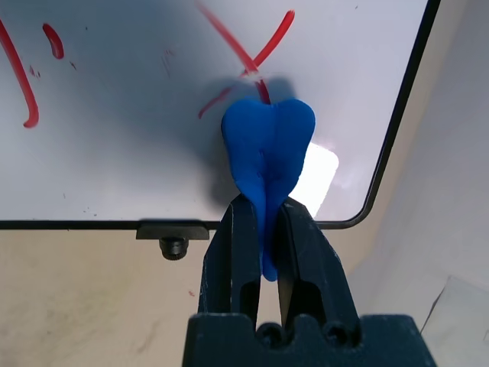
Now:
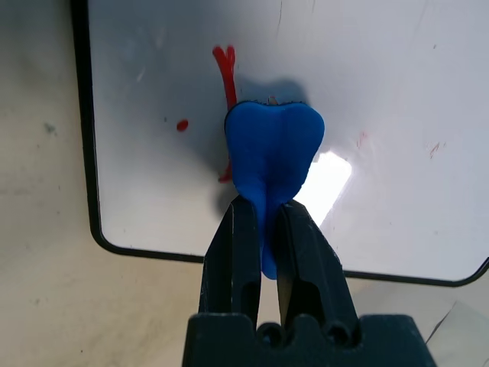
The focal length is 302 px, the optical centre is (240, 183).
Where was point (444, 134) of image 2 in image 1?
[285, 45]
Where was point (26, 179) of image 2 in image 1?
out of view
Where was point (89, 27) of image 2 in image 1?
out of view
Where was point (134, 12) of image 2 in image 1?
out of view
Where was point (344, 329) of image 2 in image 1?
on the gripper
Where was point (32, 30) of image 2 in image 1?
out of view
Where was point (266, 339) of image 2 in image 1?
on the gripper
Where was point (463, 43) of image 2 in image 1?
out of view
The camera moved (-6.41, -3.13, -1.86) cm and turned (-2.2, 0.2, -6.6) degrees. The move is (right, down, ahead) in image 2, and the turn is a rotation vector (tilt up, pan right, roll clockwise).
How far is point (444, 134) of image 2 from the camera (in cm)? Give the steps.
Same point in image 1: (285, 45)
Lens distortion: small
With the camera's turn undone = (285, 45) rotated by (2.2, -0.2, 6.6) degrees = (301, 37)
Shift in x = 301 - 444 = -143 px
Pixels from centre = 301 - 240 = 61 px
Depth = (focal length × move right - pixels from centre × move ahead) / shift = (302 × (-6.41) - 61 × (-1.86)) / (-143) = (-1935.82 - (-113.46)) / (-143) = -1822.36 / (-143) = 12.7 cm
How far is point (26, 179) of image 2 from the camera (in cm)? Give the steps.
Same point in image 1: out of view, so can't triangulate
Depth by eye ≈ 10.7 cm
